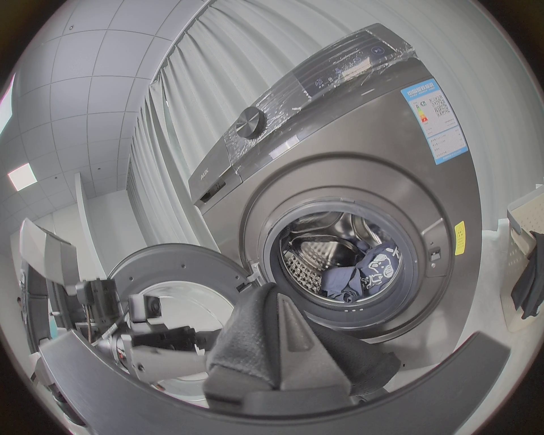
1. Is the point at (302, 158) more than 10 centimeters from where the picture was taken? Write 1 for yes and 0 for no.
1
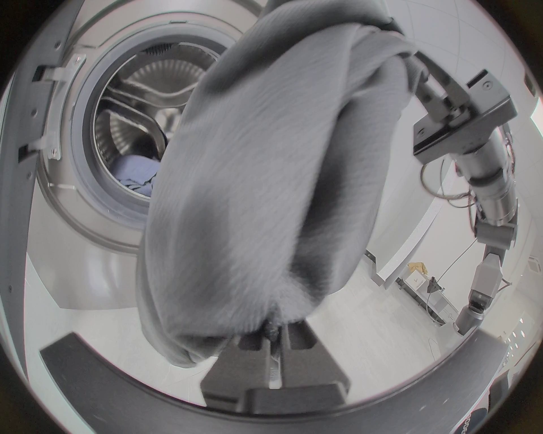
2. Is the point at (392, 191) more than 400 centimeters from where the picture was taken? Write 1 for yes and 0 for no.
0
